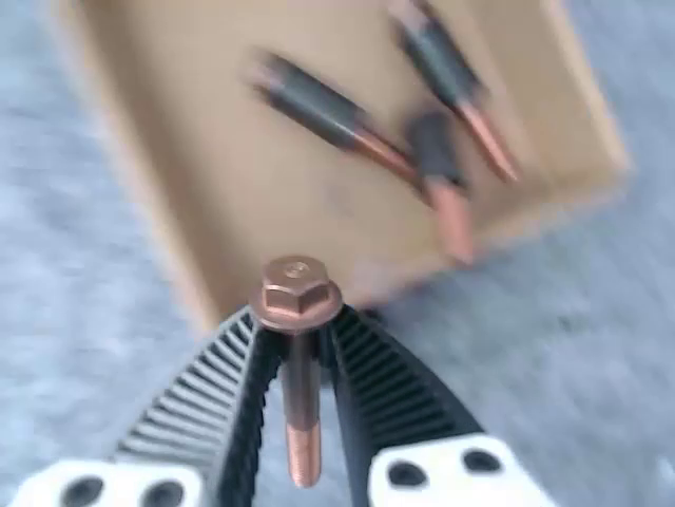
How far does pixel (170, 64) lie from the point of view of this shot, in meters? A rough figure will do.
0.18 meters
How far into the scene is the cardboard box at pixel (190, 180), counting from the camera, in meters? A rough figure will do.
0.18 meters
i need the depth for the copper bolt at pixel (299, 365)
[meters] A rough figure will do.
0.11 meters
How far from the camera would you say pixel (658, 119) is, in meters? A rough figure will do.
0.19 meters
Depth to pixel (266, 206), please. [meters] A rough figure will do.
0.18 meters
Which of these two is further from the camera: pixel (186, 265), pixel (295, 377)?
Pixel (186, 265)
